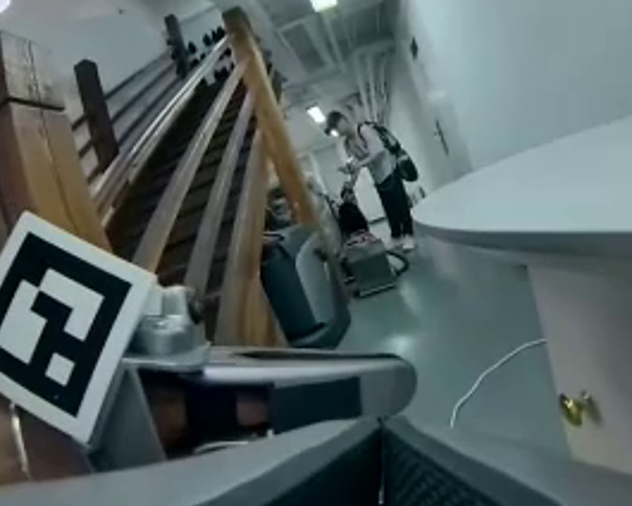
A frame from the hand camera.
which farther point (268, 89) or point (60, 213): Point (268, 89)
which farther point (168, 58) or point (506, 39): Point (168, 58)
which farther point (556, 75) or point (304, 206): Point (304, 206)
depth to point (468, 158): 2.4 m
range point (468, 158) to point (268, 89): 1.5 m
